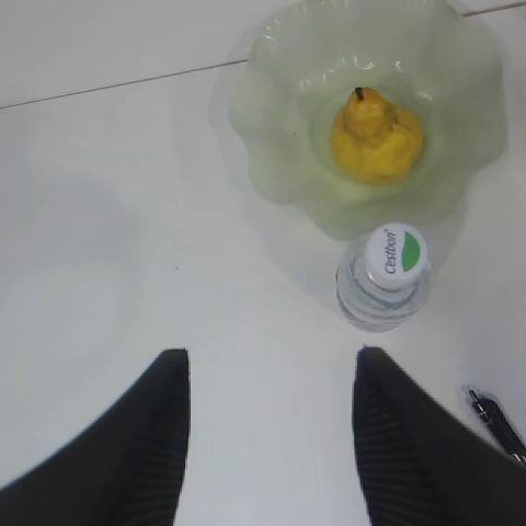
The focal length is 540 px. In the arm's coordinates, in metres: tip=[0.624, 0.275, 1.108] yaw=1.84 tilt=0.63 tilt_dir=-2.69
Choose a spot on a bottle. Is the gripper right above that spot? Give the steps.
Bottle: at (382, 276)
Where the gripper would land: (316, 384)
Gap right in the picture ≈ 0.041 m
Gap up in the picture ≈ 0.054 m
Picture right, in the arm's axes = (cos(yaw), sin(yaw)) = (cos(1.84), sin(1.84)) = (-0.266, 0.964)
Picture up, in the arm's axes = (-sin(yaw), cos(yaw)) = (-0.964, -0.266)
Move = gap right * picture right + gap up * picture up = 0.041 * (-0.266, 0.964) + 0.054 * (-0.964, -0.266) = (-0.063, 0.025) m
New position = tip + move = (0.624, 0.275) + (-0.063, 0.025) = (0.561, 0.300) m
Length of the move = sqrt((-0.063)^2 + 0.025^2) = 0.068 m
Lined up (within 0.02 m)? 0.068 >= 0.02, so no
